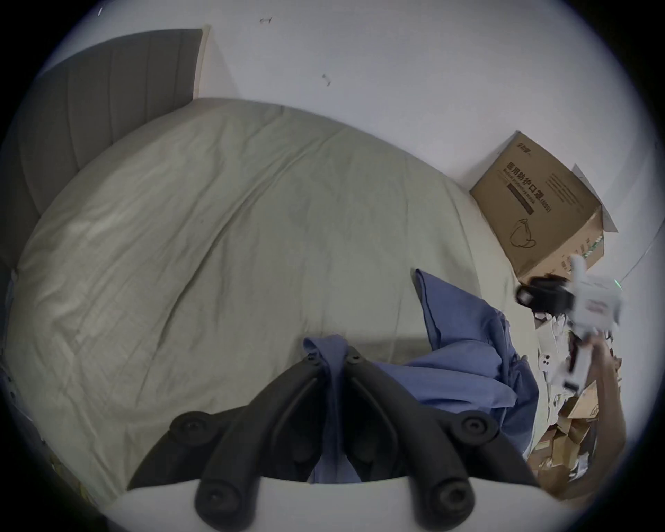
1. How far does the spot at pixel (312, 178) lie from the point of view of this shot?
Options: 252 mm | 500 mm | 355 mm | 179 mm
355 mm
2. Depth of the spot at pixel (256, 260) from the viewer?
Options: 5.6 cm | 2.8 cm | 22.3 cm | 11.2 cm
22.3 cm
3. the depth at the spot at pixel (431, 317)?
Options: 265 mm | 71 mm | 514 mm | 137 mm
265 mm
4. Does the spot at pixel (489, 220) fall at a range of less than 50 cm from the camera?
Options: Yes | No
No
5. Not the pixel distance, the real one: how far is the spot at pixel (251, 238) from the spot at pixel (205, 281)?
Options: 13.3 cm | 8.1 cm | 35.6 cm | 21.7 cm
8.1 cm
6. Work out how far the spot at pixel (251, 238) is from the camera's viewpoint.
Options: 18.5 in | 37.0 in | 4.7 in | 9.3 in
9.3 in
